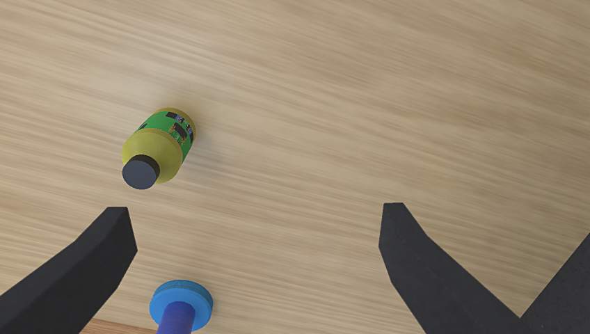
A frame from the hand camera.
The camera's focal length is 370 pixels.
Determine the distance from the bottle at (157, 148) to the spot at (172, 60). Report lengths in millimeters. Close to 113 mm.
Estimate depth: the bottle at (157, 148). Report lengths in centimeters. That's 35.4 cm.
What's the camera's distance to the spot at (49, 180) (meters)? Estimated at 0.466 m.
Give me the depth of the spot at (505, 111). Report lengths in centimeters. The spot at (505, 111) sits about 45.0 cm away.
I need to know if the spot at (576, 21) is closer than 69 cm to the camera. Yes
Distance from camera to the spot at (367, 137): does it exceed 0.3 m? Yes
